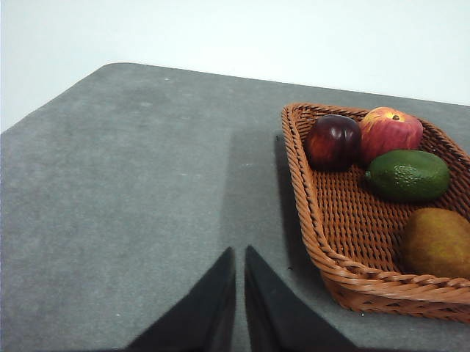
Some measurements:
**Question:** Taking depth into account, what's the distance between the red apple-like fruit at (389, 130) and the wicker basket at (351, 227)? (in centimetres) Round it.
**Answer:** 13 centimeters

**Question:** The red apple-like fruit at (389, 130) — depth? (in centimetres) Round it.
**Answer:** 37 centimeters

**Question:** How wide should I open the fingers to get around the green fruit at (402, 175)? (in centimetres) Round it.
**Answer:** 5 centimeters

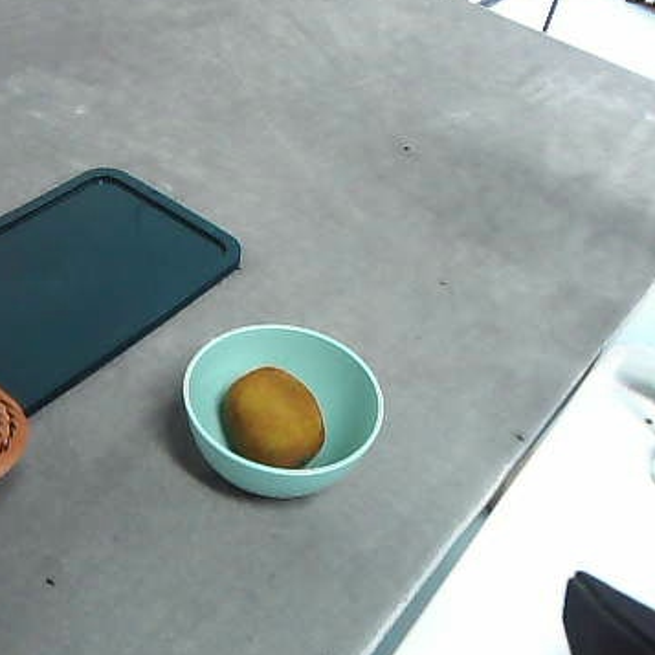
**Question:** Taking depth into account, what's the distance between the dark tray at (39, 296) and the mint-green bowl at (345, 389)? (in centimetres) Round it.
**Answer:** 23 centimeters

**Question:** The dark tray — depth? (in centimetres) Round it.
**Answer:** 60 centimeters

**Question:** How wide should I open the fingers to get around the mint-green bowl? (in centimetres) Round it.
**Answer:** 12 centimeters

